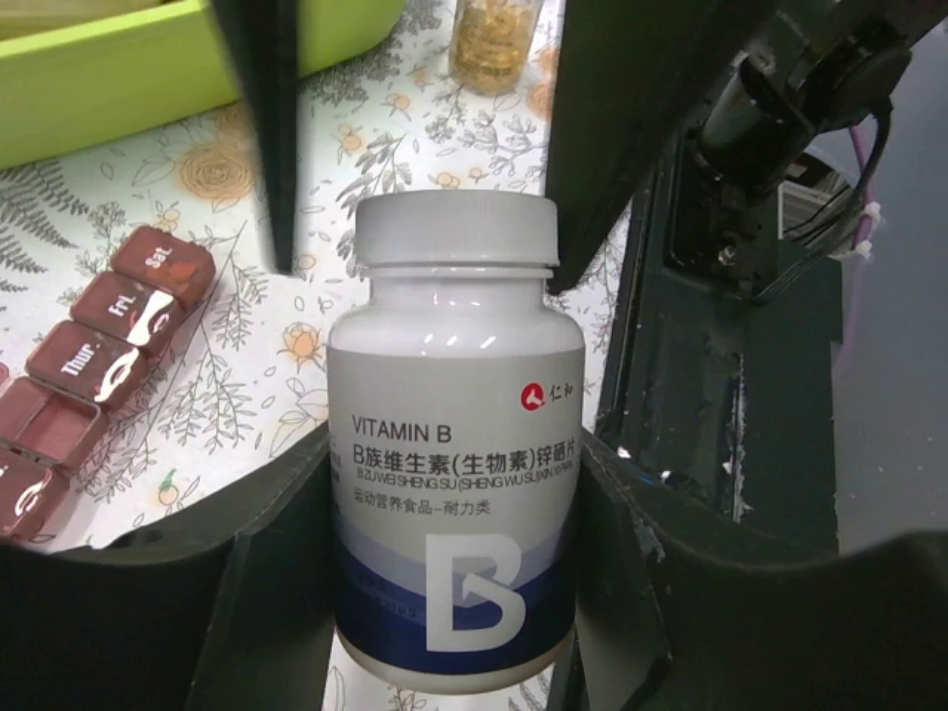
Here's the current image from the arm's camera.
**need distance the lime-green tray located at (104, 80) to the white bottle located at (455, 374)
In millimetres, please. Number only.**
278

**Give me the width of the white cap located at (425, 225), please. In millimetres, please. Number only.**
12

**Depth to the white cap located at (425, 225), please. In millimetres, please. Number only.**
95

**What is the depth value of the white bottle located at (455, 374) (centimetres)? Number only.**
9.2

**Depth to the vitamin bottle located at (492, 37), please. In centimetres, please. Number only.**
35.0

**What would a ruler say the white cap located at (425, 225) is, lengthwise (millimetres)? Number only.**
36

